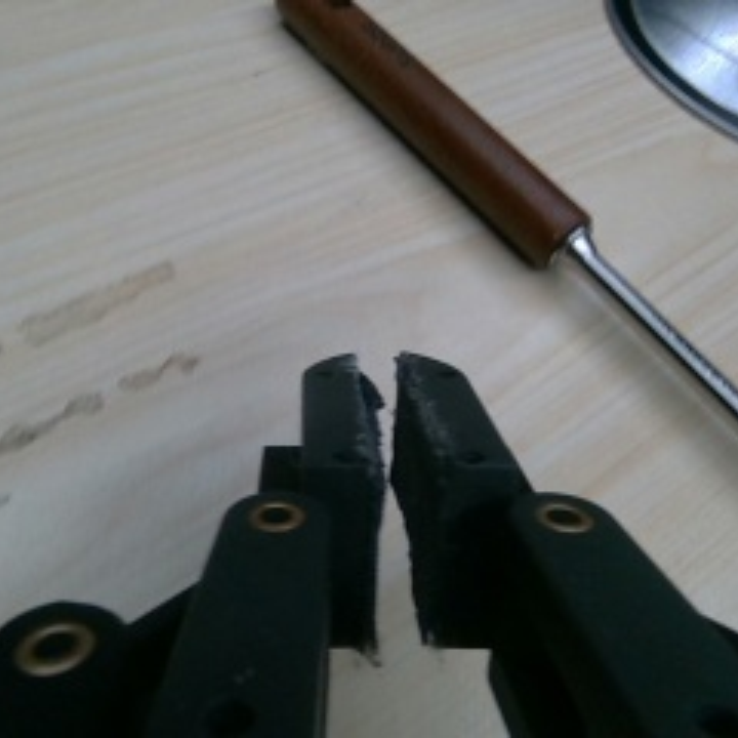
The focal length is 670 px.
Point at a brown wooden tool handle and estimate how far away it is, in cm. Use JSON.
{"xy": [530, 210], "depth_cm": 17.1}
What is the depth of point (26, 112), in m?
0.19
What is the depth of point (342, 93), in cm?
20.8
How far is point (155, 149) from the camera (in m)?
0.19
